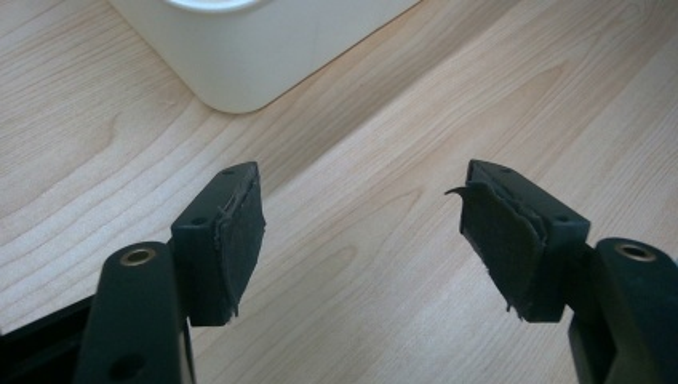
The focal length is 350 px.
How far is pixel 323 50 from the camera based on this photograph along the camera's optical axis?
188 millimetres

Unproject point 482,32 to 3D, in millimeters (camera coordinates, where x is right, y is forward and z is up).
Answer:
(98, 236, 109)

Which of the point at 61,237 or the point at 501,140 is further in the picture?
the point at 501,140

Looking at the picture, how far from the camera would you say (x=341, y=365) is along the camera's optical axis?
156 mm

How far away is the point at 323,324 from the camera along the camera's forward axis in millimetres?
161

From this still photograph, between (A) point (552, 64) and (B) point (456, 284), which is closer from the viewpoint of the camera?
(B) point (456, 284)

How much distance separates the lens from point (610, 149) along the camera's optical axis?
216 millimetres

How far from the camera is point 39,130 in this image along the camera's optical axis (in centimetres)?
17.4

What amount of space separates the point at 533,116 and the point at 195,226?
0.713 feet

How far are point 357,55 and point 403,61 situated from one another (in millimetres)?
30

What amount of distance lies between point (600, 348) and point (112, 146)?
205 millimetres

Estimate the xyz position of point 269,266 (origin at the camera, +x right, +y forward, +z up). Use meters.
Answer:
(-0.033, 0.166, -0.035)

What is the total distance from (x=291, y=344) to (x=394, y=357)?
0.156ft

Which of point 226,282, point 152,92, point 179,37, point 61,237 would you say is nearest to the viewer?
point 226,282

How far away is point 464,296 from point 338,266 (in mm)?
65

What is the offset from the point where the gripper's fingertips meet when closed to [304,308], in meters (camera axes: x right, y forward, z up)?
(-0.026, 0.050, -0.052)

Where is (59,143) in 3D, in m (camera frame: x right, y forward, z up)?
(-0.140, 0.173, 0.025)

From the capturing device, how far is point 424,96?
0.21 meters

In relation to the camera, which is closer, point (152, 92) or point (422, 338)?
point (422, 338)

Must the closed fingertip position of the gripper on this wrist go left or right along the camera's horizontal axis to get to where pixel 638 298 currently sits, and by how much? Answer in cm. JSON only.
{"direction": "right", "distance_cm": 4.0}

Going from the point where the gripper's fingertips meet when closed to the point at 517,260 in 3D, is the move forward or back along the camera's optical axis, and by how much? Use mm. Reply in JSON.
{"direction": "back", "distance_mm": 31}

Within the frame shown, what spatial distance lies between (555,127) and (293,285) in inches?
7.34

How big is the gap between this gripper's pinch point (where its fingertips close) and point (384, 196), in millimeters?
76

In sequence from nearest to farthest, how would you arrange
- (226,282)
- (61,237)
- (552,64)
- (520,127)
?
(226,282) < (61,237) < (520,127) < (552,64)

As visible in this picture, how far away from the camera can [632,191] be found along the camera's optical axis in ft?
0.68

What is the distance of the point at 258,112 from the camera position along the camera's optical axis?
193mm

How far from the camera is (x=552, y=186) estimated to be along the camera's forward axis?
20.1 cm
